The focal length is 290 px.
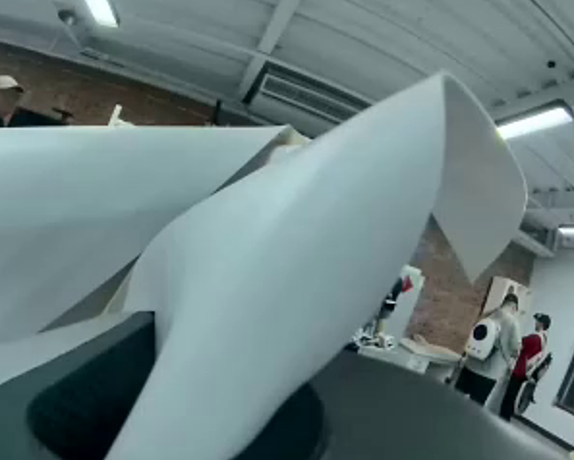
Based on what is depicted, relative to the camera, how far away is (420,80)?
2.393 metres

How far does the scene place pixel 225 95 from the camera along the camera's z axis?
312.0cm

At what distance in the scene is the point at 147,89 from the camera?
2.865m

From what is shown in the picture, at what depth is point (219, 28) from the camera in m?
2.166

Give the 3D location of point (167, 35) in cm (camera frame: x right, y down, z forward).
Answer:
(-105.7, -195.4, 237.1)

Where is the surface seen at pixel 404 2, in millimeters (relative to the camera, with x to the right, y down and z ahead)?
(858, -1305, 1603)

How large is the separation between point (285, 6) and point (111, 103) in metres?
2.334

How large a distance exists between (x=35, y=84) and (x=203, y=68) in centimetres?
217.9

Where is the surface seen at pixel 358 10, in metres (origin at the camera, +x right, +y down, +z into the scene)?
(0.599, -1.390, 1.754)

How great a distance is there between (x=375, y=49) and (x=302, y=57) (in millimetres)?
657

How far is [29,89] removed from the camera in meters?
2.316

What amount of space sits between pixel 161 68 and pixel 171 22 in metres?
0.835

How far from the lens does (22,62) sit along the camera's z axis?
2.229 m

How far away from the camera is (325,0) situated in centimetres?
171.1

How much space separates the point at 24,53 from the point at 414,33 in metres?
4.279

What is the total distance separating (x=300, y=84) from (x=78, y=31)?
2.556 metres

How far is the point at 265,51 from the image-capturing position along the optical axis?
2111mm

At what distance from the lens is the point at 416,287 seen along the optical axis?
3445 mm
